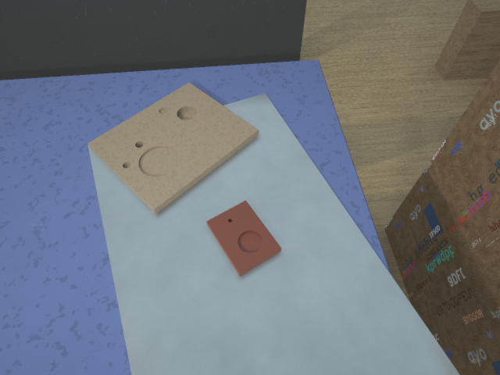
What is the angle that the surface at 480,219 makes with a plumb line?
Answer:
0 degrees.
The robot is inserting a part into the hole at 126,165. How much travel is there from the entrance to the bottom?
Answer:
5 mm.
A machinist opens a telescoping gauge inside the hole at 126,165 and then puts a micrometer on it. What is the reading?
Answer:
10 mm.
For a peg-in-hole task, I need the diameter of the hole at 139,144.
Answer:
12 mm.
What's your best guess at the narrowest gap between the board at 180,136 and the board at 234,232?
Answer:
56 mm.
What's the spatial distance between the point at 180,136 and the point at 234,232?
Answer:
169 mm.
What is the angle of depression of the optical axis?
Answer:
55 degrees.
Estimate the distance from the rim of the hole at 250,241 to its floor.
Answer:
4 mm.
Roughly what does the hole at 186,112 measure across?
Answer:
30 mm.
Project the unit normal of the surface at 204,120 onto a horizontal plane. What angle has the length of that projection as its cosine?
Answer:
90 degrees.
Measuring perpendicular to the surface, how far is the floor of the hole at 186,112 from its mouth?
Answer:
9 mm.
